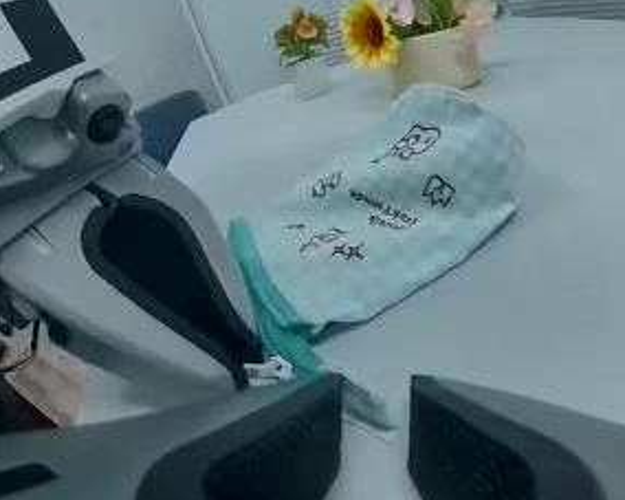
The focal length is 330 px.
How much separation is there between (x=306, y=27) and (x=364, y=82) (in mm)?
139

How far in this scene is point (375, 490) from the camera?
0.102 meters

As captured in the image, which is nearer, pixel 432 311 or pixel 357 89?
pixel 432 311

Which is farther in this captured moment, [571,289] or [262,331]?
[262,331]

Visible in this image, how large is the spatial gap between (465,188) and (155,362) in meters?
0.165

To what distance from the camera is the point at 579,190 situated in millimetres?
162

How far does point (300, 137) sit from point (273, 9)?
106.2 centimetres

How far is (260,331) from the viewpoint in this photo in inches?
6.53

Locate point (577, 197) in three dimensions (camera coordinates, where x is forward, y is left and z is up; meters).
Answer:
(0.159, -0.158, 0.030)

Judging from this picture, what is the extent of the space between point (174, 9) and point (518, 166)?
5.540 feet

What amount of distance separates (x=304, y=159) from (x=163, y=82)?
5.346 feet

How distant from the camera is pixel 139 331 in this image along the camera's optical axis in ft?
0.392

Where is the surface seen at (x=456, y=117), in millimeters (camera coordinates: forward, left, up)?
(164, -79, 74)

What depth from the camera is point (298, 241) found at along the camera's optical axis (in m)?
0.216

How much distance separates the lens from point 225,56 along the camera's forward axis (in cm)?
134.4

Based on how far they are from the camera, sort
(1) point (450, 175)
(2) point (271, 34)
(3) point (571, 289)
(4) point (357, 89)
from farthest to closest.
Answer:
1. (2) point (271, 34)
2. (4) point (357, 89)
3. (1) point (450, 175)
4. (3) point (571, 289)

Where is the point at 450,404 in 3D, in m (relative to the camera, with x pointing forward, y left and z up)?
(0.086, -0.038, -0.045)

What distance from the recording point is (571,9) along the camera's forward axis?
710mm

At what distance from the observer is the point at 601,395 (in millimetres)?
87

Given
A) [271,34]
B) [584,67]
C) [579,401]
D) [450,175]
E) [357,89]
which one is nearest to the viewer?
[579,401]

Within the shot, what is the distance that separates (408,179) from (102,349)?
163 millimetres

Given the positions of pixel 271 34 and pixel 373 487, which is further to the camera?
pixel 271 34

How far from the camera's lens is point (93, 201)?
0.434 feet
